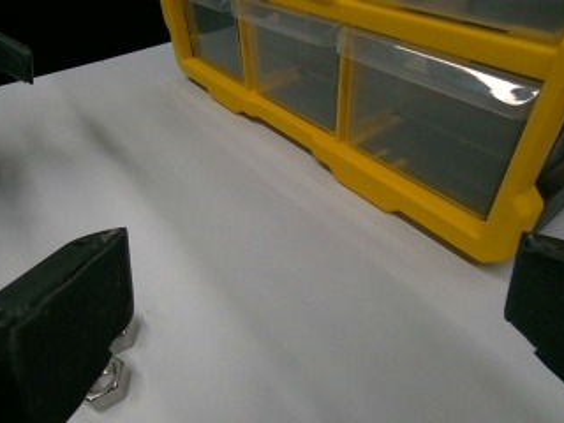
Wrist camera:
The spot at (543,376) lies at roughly 7 inches from the camera.
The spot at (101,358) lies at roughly 3 inches from the camera.
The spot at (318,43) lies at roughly 10 inches from the camera.
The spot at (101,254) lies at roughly 3 inches from the camera.
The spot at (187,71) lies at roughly 17 inches from the camera.
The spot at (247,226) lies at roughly 10 inches from the camera.
